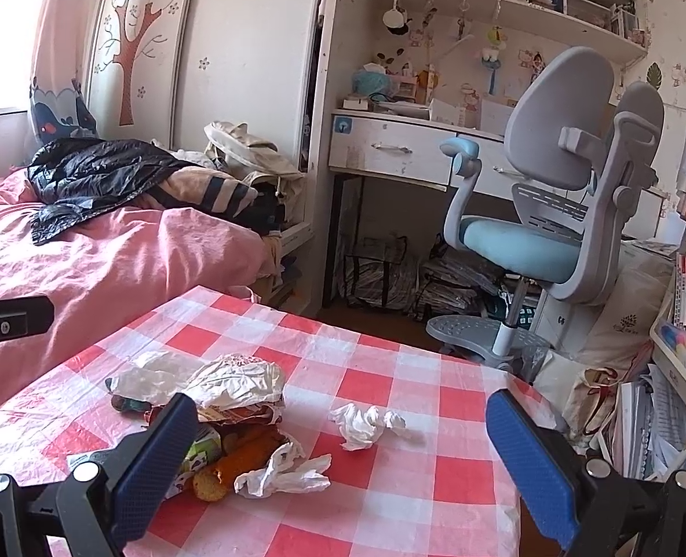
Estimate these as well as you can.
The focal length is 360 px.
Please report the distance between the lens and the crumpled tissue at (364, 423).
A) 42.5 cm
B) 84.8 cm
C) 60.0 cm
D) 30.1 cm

D) 30.1 cm

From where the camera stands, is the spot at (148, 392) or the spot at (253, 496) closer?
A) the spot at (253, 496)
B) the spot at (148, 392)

A) the spot at (253, 496)

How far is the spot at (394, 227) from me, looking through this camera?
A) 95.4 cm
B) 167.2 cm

B) 167.2 cm

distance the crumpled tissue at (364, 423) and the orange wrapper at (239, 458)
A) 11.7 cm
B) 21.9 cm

A) 11.7 cm

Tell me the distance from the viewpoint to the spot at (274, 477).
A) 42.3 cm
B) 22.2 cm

B) 22.2 cm

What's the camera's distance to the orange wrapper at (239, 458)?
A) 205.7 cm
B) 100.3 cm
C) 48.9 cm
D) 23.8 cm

D) 23.8 cm

